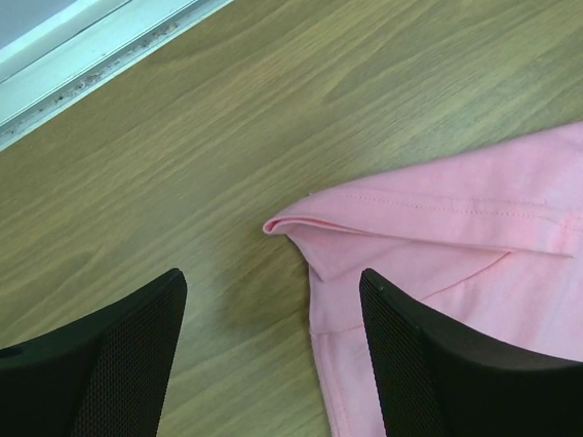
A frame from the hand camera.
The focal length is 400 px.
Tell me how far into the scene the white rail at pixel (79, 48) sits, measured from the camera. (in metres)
0.235
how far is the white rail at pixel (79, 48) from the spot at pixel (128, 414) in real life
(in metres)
0.220
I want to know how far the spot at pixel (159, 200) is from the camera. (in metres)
0.216
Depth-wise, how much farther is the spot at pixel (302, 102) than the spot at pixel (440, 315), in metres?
0.118
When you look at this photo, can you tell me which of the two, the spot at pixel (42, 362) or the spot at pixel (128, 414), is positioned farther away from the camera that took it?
spot at pixel (128, 414)
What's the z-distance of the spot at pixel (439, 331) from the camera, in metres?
0.087
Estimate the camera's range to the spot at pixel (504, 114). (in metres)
0.216
